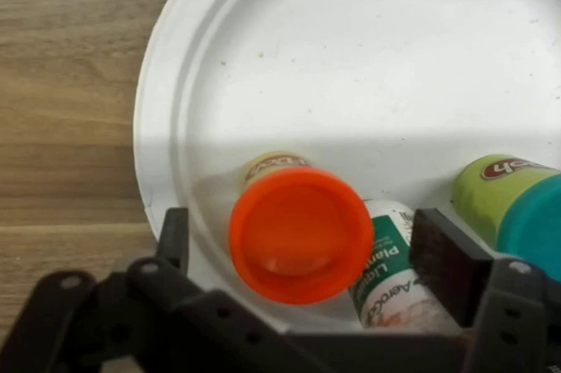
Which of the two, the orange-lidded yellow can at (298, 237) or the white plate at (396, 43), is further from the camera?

The white plate.

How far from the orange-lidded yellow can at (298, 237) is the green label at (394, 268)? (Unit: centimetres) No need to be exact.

Around 3 centimeters.

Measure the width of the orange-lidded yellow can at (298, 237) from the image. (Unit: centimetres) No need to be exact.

Around 5 centimeters.

